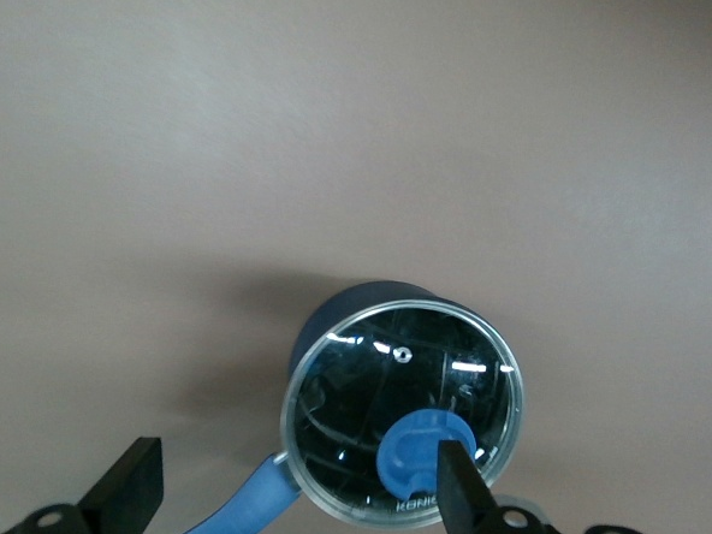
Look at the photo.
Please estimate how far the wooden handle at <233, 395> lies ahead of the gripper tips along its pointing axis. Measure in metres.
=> I can't find the wooden handle in this picture.
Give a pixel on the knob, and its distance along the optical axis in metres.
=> <416, 448>, 0.27 meters
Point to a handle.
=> <237, 520>
